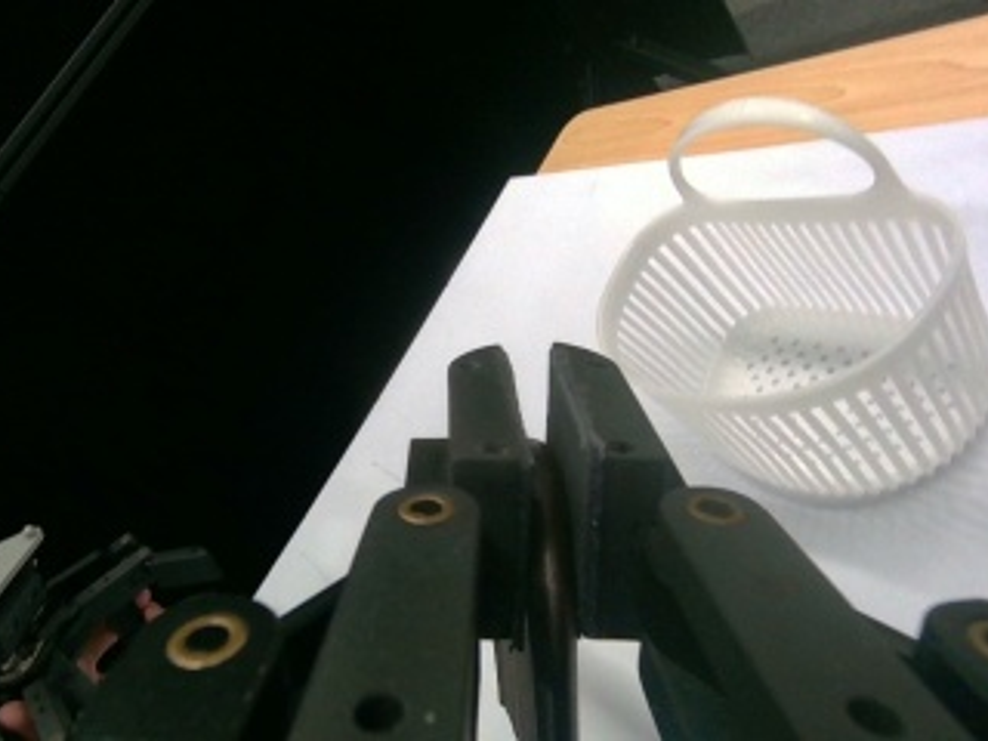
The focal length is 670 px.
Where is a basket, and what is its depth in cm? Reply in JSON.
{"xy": [816, 341], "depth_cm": 32.6}
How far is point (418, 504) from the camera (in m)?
0.07
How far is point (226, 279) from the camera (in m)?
1.11
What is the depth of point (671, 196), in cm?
46.9
